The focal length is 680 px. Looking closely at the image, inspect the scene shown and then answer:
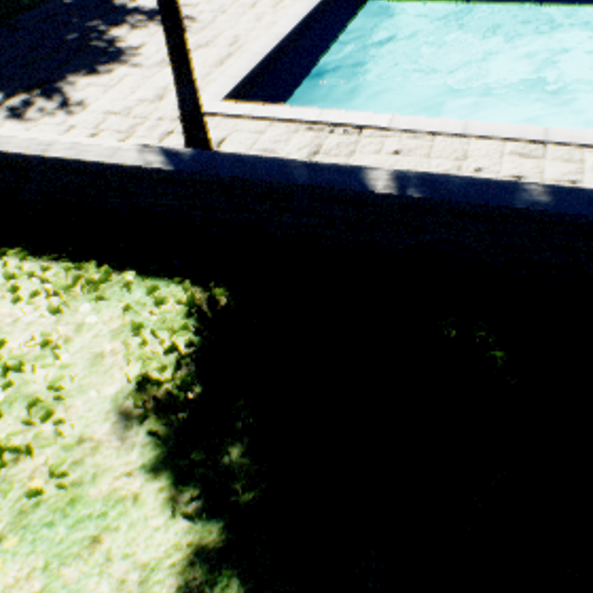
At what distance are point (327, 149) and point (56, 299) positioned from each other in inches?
123

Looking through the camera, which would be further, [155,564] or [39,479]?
[39,479]

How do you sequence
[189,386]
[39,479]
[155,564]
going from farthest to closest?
[189,386]
[39,479]
[155,564]

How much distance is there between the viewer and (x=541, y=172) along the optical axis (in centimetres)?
636

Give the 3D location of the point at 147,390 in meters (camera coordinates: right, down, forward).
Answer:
(-1.00, 0.60, 4.82)

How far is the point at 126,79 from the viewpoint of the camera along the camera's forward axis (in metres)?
9.05

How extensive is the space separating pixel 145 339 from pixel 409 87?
1054cm

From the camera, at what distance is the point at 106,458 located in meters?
4.45

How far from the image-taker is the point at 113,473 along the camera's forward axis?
14.3ft

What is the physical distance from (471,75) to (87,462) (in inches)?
476

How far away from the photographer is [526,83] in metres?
13.0

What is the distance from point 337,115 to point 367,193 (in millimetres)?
2841

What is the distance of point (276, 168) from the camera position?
529 centimetres

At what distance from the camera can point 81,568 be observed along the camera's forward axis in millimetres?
3941

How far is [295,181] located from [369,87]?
985cm

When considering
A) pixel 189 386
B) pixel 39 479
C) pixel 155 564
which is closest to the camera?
pixel 155 564

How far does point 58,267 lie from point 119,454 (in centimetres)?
217

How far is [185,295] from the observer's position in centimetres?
553

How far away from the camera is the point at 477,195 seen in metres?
4.78

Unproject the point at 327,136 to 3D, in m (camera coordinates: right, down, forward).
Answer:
(0.35, -1.80, 7.30)

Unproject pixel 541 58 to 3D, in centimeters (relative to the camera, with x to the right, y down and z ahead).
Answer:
(522, -510, 1356)
